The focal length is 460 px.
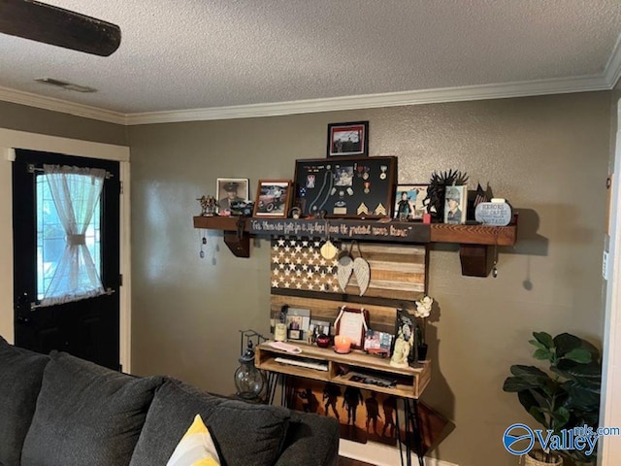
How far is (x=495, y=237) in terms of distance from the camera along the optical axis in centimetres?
248

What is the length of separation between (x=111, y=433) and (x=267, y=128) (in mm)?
2278

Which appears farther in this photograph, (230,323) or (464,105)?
(230,323)

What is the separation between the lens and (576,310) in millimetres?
2574

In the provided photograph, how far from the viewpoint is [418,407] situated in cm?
293

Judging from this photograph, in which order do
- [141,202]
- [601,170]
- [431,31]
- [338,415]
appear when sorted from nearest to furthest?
[431,31] → [601,170] → [338,415] → [141,202]

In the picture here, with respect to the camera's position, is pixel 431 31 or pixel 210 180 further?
pixel 210 180

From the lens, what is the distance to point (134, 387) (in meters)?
1.88

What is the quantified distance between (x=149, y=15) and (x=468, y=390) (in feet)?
8.61

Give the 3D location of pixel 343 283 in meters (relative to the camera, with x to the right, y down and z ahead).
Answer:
(0.22, 0.34, 3.10)

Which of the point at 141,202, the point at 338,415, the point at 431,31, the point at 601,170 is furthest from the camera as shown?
the point at 141,202

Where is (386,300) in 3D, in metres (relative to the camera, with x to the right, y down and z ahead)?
(0.49, 0.44, 3.01)

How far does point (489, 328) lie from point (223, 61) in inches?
84.0

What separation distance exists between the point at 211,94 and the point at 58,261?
171 cm

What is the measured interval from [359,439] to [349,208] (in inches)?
60.8

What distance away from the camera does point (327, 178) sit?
10.4ft

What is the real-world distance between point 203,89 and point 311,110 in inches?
29.6

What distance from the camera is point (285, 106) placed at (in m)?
3.28

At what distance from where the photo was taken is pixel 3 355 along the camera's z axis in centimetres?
229

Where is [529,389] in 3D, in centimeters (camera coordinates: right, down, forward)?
(118, 84, 250)

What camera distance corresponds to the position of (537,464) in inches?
95.3

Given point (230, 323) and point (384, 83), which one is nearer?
point (384, 83)

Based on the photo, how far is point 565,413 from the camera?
2350 millimetres
